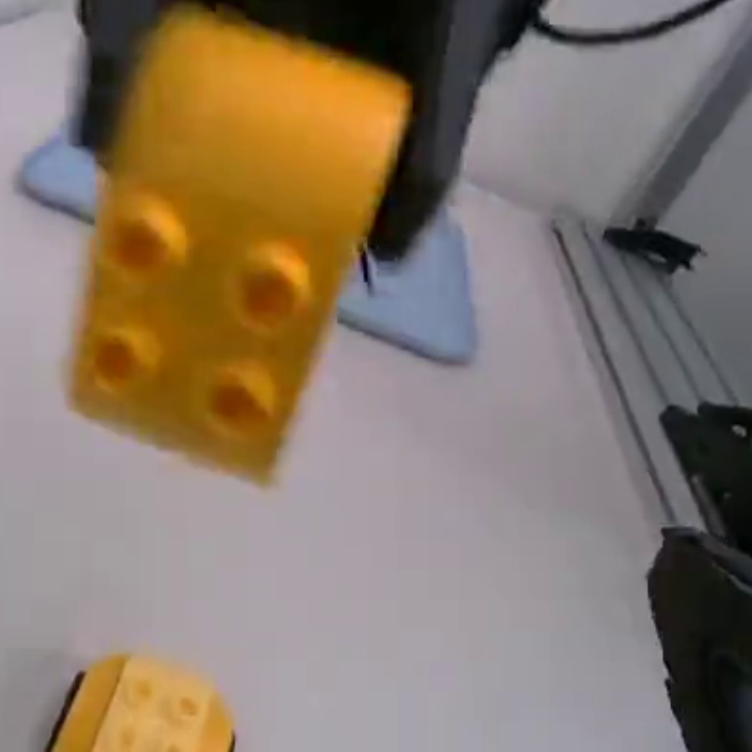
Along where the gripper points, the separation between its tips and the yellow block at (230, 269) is 0.9 cm.
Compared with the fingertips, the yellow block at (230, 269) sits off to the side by 0.8 cm left.
